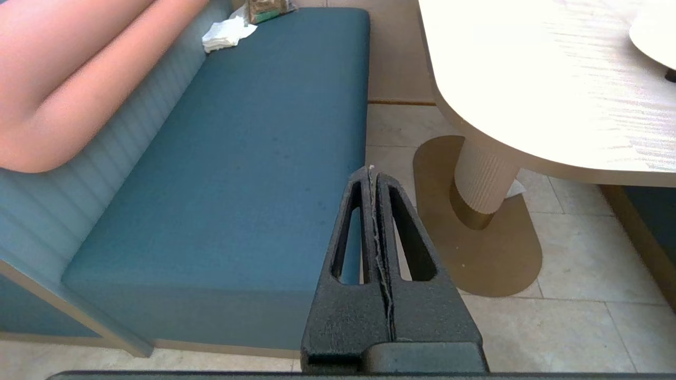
<question>Relative to the surface at (313, 116), how far back does the surface at (419, 193) sit, in centimetres? Answer in JSON.</question>
<answer>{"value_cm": 47.8}</answer>
<question>Relative to the surface at (437, 22), how far back does the surface at (213, 334) sit, in centimetres? Answer in JSON.</question>
<answer>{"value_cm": 22.3}</answer>
<question>Relative to the surface at (131, 124), how far back does the surface at (385, 34) sit, in centimetres? Answer in JSON.</question>
<answer>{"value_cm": 72.3}</answer>
<question>camera to the surface at (62, 215) distance pls
Give it in centimetres. Answer in JSON.</question>
<answer>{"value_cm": 59.2}</answer>
<question>How far from the surface at (62, 215) is the surface at (419, 193), in centimetres? Answer in JSON.</question>
<answer>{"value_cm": 109.6}</answer>
